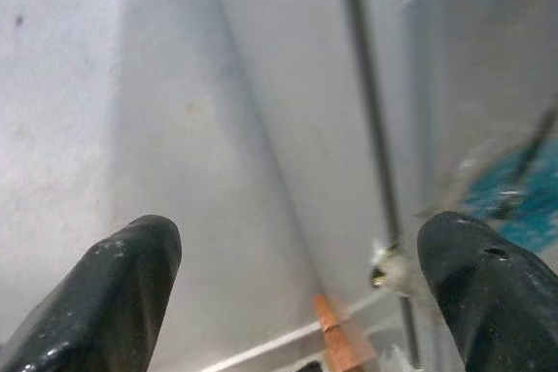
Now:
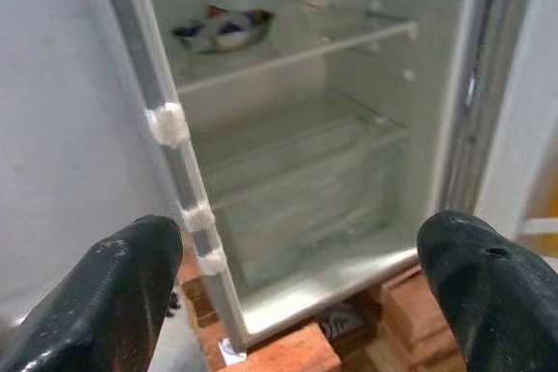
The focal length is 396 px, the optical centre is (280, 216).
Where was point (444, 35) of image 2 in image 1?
out of view
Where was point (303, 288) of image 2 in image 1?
out of view
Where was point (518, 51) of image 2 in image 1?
out of view
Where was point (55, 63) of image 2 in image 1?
[198, 129]
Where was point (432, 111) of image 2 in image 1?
out of view
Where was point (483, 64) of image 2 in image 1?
out of view
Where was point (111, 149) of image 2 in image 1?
[254, 214]
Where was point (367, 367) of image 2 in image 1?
out of view
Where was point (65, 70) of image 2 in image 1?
[208, 135]
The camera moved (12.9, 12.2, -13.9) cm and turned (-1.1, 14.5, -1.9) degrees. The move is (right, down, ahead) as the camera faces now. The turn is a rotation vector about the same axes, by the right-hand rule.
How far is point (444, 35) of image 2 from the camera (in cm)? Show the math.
In image 1: out of view, so can't triangulate
Depth: about 54.2 cm
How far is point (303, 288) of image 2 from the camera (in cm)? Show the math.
In image 1: out of view, so can't triangulate
Depth: about 74.3 cm
